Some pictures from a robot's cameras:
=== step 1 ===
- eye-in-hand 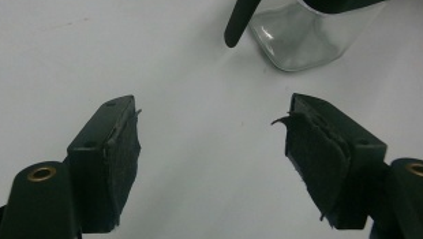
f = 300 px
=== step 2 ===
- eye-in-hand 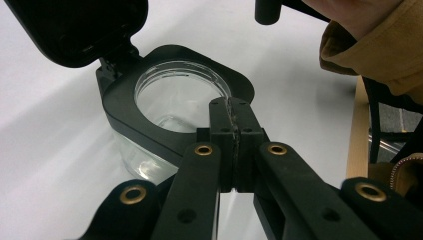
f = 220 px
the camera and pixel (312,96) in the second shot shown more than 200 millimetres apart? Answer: Yes.
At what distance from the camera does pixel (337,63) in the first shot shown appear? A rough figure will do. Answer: It's 262 millimetres away.
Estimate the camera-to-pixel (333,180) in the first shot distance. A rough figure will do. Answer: The depth is 81 millimetres.
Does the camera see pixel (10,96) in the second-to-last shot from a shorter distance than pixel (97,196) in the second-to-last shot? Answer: No.
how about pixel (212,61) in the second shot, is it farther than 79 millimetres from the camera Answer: Yes.
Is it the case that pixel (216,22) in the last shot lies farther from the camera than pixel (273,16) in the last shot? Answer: Yes.
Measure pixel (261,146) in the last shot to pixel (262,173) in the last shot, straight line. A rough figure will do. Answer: I'd say 10 millimetres.
